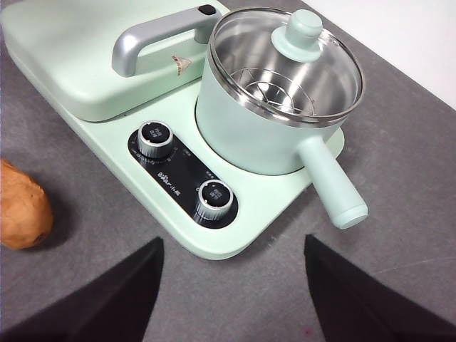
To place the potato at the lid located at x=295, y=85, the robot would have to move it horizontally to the right in the image.
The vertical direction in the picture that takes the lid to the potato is down.
